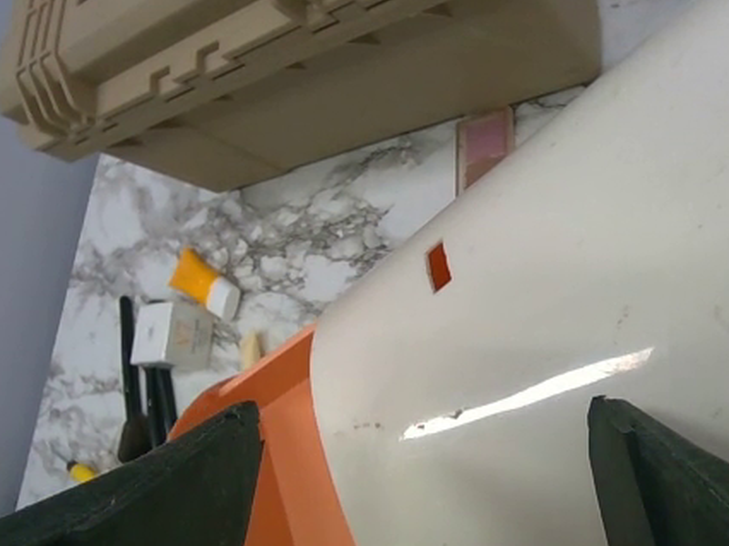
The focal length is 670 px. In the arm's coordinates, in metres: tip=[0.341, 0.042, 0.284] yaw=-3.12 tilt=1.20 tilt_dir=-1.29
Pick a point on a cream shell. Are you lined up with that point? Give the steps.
Cream shell: at (671, 221)
Spot straight below the gripper: (485, 425)
Offset right in the picture ~ 0.050 m
Offset up in the picture ~ 0.044 m
Picture right, in the arm's axes = (cos(yaw), sin(yaw)) = (cos(-3.12), sin(-3.12)) = (-1.000, -0.022)
Picture up, in the arm's axes = (-sin(yaw), cos(yaw)) = (0.022, -1.000)
Move = offset right * picture right + offset up * picture up = 0.050 * (-1.000, -0.022) + 0.044 * (0.022, -1.000) = (-0.049, -0.045) m
Target = tip + move = (0.341, 0.042) + (-0.049, -0.045) = (0.292, -0.003) m
Length of the move = sqrt((-0.049)**2 + (-0.045)**2) = 0.067 m
Lined up (within 0.02 m)? 0.067 >= 0.02, so no
